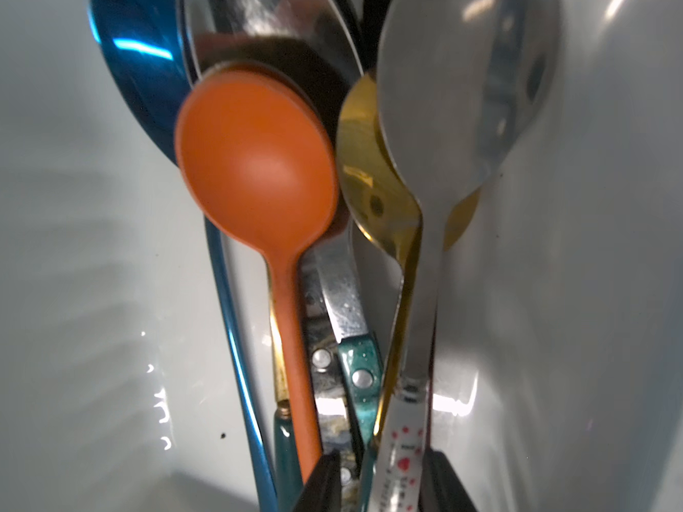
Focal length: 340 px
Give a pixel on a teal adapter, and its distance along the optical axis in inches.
No teal adapter visible.
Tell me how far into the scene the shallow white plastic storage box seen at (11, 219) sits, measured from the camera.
4.0 inches.
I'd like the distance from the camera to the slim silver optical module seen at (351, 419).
Slim silver optical module not visible.
